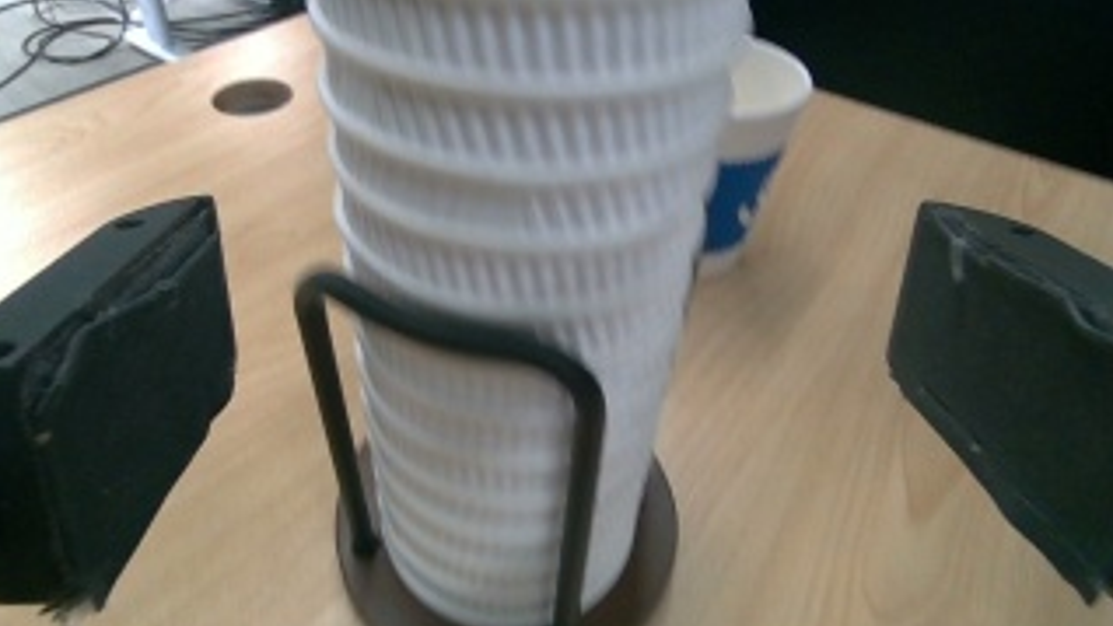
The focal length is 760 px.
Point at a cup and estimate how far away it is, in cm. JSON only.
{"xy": [768, 78], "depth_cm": 32.0}
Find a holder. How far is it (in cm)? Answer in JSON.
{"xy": [610, 620], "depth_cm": 21.4}
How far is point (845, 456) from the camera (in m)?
0.27
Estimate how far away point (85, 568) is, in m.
0.07
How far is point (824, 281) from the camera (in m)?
0.35
